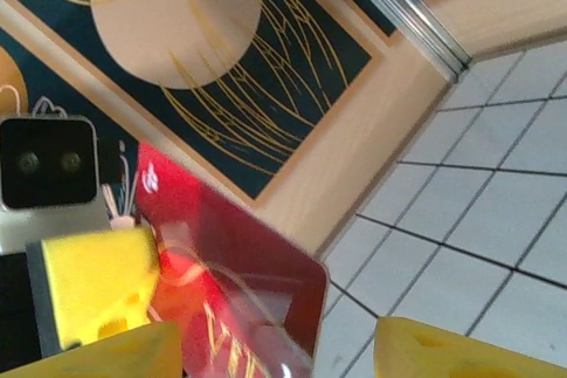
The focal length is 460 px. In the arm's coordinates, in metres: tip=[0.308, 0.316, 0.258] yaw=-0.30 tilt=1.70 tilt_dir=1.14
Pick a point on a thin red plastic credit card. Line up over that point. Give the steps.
Thin red plastic credit card: at (232, 322)
Going straight down, the gripper lands at: (275, 343)
Error right in the picture ≈ -0.009 m
Error up in the picture ≈ 0.013 m
Picture right, in the arm's axes = (cos(yaw), sin(yaw)) = (cos(-0.30), sin(-0.30)) = (0.955, -0.296)
Picture up, in the arm's axes = (-sin(yaw), cos(yaw)) = (0.296, 0.955)
Move = error right · picture right + error up · picture up = -0.009 · (0.955, -0.296) + 0.013 · (0.296, 0.955) = (-0.005, 0.015) m
Goal = tip + move = (0.308, 0.316) + (-0.005, 0.015) = (0.303, 0.331) m
Distance to move = √((-0.005)² + 0.015²) = 0.016 m
Lined up already (within 0.02 m)? 0.016 < 0.02, so yes
